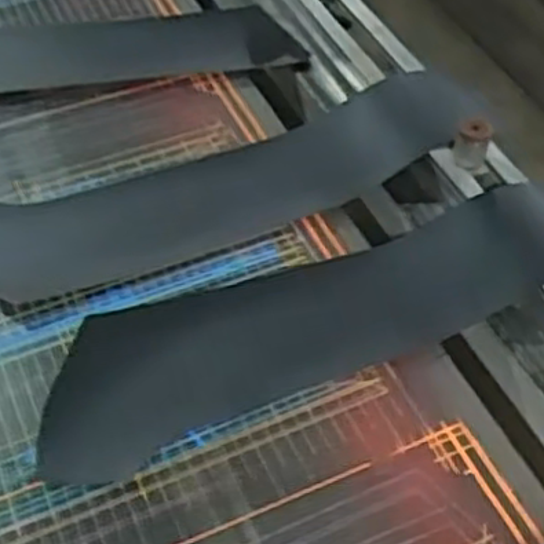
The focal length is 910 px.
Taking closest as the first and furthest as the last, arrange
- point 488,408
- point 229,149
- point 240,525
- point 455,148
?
1. point 240,525
2. point 488,408
3. point 455,148
4. point 229,149

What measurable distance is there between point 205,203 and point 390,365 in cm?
19.5

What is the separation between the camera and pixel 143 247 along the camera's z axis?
2.112ft

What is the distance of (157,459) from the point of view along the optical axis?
0.536 metres

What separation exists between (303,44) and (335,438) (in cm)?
38.3

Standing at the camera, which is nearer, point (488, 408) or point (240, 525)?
point (240, 525)

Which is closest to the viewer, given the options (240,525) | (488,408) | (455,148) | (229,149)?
(240,525)

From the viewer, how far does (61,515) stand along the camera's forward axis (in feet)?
1.683

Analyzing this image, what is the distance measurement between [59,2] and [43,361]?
0.405 m

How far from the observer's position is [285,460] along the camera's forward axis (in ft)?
1.748

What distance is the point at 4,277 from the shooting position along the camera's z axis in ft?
2.027

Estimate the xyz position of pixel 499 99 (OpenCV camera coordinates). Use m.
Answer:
(0.503, -0.380, 1.997)

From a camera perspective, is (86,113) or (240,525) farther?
(86,113)

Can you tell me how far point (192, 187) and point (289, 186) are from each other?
7.2cm

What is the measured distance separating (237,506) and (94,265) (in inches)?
8.16

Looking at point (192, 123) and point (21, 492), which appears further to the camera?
point (192, 123)

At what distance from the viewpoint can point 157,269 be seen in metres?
0.633

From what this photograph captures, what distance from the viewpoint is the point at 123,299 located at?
1.994ft

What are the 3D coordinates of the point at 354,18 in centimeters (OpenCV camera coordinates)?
(7.3, -22.1, 80.2)

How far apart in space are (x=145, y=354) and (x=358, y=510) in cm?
17.2

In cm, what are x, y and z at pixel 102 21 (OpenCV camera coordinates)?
(-15.2, -22.6, 84.4)

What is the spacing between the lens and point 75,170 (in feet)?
2.287

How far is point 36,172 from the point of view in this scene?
2.272 ft
